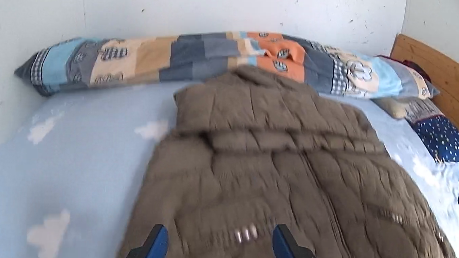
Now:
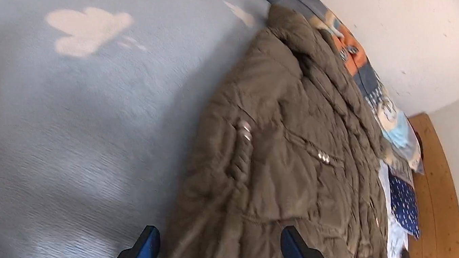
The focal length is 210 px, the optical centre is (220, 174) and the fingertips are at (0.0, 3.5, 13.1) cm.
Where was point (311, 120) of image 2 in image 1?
[217, 210]
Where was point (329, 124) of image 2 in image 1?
[258, 182]
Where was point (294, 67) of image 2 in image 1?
[195, 158]
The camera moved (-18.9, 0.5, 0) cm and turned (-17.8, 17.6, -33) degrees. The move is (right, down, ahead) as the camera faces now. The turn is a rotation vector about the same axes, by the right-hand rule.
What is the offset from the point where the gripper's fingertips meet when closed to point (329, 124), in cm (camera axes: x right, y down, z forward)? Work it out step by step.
In image 1: (258, 182)
Lens distortion: too large to triangulate
Estimated depth: about 27.8 cm
Right of the camera: about 16.3 cm
Down from the camera: about -7.4 cm
Offset = (right, down, depth) - fingertips = (16.3, -7.4, 27.8) - (0.0, 3.5, 13.1) = (16.3, -10.9, 14.7) cm
If I closed now, would that point be between the fingertips? no
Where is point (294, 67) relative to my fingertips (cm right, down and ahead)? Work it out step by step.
In image 1: (195, 158)
Lens distortion: too large to triangulate
Estimated depth: about 27.0 cm
Right of the camera: about 11.0 cm
Down from the camera: about -15.9 cm
Offset = (right, down, depth) - fingertips = (11.0, -15.9, 27.0) - (0.0, 3.5, 13.1) = (11.0, -19.4, 13.9) cm
If I closed now, would that point be between the fingertips? no
